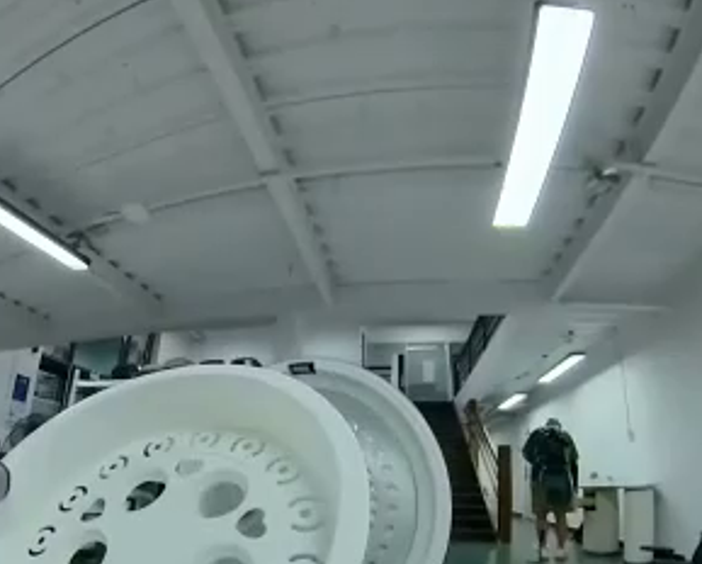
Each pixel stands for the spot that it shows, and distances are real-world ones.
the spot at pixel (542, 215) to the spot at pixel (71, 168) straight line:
3179 mm
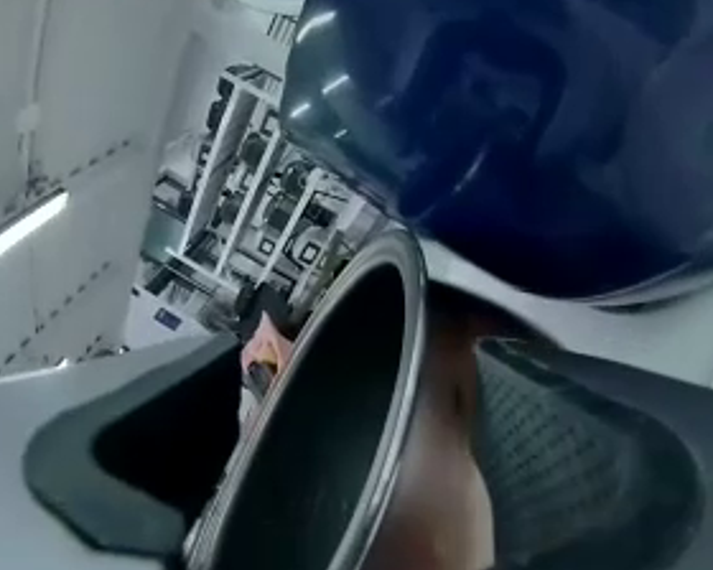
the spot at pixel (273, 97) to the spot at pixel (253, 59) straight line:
586 mm
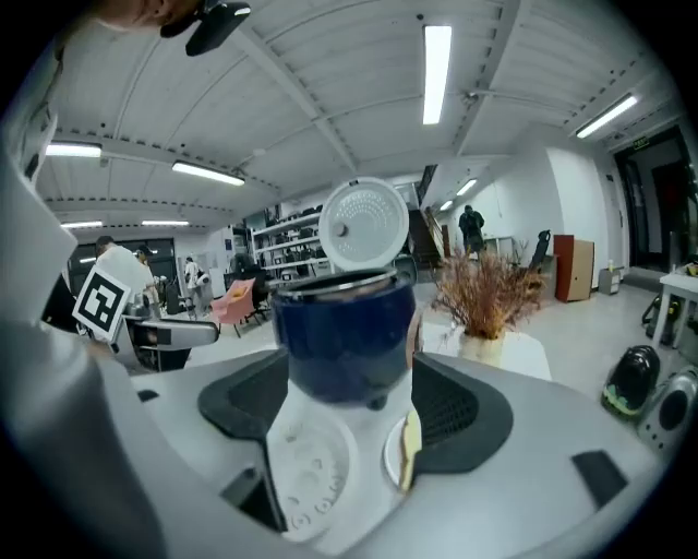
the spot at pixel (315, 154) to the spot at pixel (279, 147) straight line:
647 mm
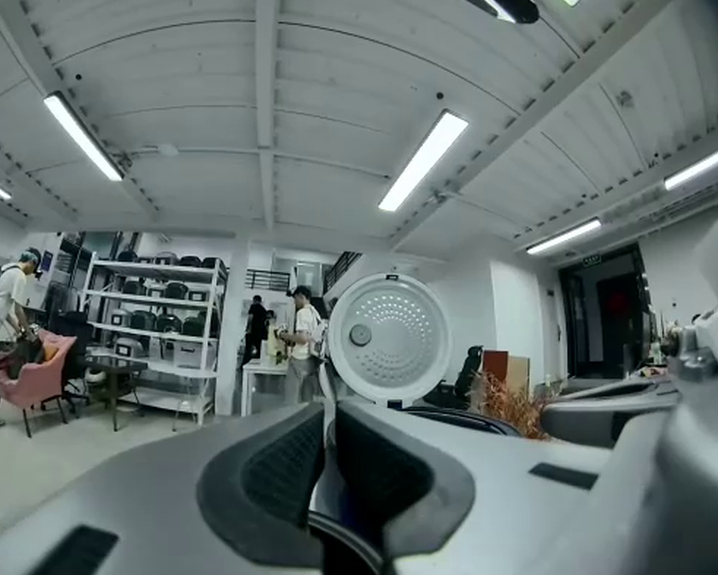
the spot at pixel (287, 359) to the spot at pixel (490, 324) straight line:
2900 mm
